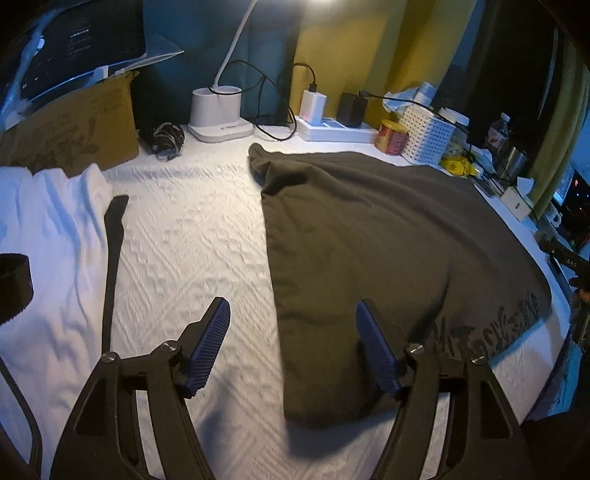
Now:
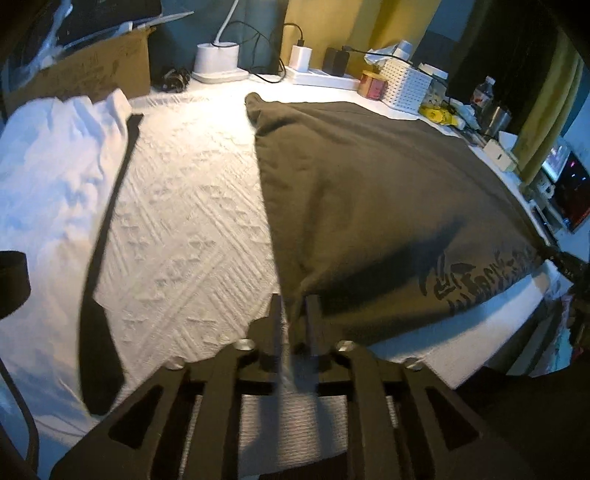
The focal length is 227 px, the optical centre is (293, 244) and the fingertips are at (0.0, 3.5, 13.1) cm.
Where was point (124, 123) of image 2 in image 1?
[101, 221]
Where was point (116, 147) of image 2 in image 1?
[96, 257]
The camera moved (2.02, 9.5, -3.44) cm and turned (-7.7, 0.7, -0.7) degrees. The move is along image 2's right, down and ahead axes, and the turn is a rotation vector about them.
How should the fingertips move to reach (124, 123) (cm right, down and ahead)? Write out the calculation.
In image 1: (101, 221)
Lens distortion: too large to triangulate
Depth: about 17.6 cm
Right of the camera: about -19.3 cm
Down from the camera: about -13.7 cm
Offset = (right, down, depth) - fingertips = (-19.3, -13.7, 17.6) - (0.0, 3.5, 13.1) = (-19.3, -17.2, 4.5) cm
Between the fingers? no
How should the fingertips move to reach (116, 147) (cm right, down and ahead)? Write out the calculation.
In image 1: (96, 257)
Lens distortion: too large to triangulate
Depth: about 16.3 cm
Right of the camera: about -18.2 cm
Down from the camera: about -9.9 cm
Offset = (right, down, depth) - fingertips = (-18.2, -9.9, 16.3) - (0.0, 3.5, 13.1) = (-18.2, -13.4, 3.2) cm
Between the fingers? no
